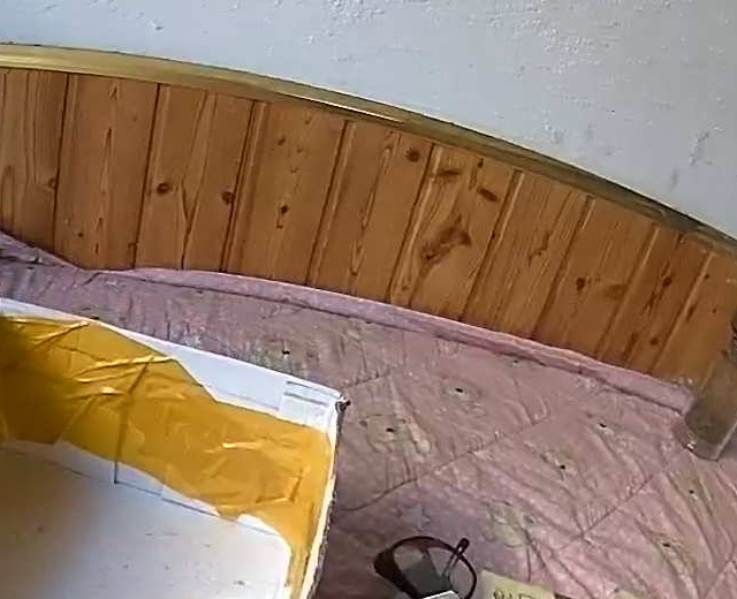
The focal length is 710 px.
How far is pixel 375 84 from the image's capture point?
0.696 metres

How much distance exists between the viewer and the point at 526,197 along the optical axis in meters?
0.760

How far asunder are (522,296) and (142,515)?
0.524 m

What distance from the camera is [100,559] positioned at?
384mm

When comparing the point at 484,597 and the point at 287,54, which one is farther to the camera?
the point at 287,54

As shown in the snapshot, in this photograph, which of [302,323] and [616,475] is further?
[302,323]

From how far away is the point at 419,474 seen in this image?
0.566 meters

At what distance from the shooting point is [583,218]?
0.777 metres

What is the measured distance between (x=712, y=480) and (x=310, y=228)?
1.741 feet

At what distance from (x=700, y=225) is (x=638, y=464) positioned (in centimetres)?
30.7

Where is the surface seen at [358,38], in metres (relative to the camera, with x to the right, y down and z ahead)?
(0.001, -0.261, 0.673)

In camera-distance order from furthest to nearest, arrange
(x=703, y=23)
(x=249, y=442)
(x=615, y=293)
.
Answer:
(x=615, y=293) → (x=703, y=23) → (x=249, y=442)

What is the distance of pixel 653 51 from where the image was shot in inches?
27.79

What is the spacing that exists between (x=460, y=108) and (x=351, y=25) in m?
0.136

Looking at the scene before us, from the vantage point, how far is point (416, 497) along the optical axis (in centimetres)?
53.7

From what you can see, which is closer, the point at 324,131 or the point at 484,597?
the point at 484,597

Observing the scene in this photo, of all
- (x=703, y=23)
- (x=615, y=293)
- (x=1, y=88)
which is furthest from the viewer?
(x=615, y=293)

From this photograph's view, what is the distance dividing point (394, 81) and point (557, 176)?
20.1cm

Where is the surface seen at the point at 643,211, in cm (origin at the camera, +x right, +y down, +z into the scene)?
(31.9, -11.6, 78.1)

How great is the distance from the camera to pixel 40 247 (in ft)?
2.325

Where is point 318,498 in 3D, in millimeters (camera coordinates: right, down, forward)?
(-25, 101, 351)

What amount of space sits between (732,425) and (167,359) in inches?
27.15

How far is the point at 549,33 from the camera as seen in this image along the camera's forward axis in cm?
69.0
